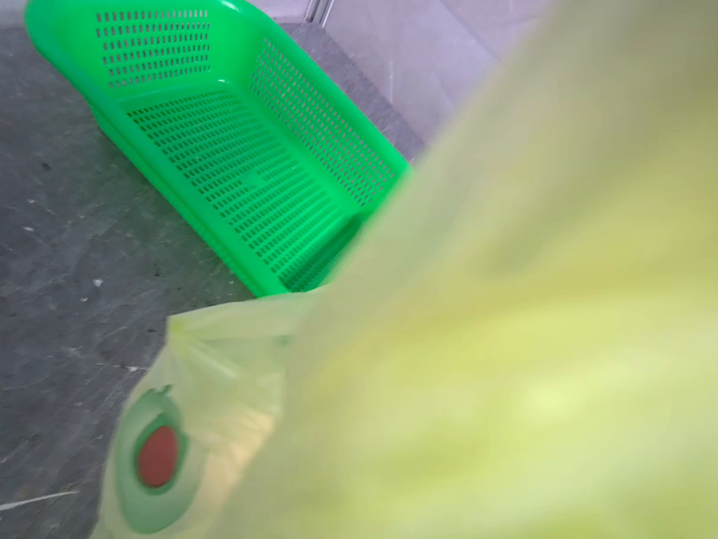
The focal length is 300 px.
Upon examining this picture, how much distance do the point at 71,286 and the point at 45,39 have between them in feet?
0.585

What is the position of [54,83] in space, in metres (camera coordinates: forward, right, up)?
(0.292, -0.324, 0.184)

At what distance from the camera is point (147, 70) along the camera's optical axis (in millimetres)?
330

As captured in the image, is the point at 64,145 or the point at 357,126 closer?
the point at 64,145

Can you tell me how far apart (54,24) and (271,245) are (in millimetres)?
250

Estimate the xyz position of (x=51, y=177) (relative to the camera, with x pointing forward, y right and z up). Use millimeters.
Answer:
(258, -285, 79)

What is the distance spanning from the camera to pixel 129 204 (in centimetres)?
28.6

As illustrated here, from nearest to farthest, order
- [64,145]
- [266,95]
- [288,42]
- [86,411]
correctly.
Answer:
[86,411] < [64,145] < [288,42] < [266,95]

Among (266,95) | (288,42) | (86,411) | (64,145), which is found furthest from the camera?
(266,95)

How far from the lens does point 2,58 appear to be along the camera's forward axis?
0.275 metres

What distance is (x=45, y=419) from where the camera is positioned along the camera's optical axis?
0.201 m

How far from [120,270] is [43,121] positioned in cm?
16.7

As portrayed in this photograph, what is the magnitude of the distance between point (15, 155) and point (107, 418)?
0.776ft

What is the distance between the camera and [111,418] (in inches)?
8.68

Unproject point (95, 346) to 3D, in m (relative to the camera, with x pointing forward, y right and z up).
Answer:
(0.231, -0.212, -0.058)

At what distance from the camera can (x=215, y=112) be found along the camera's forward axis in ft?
1.278

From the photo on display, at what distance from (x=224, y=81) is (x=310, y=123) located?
14.2cm

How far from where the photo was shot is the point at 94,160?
0.284 metres

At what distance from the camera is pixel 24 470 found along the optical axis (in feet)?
0.615

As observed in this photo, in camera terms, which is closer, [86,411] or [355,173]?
[86,411]

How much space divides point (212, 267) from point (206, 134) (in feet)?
0.576

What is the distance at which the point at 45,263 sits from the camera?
232 mm

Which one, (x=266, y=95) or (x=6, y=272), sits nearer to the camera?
(x=6, y=272)
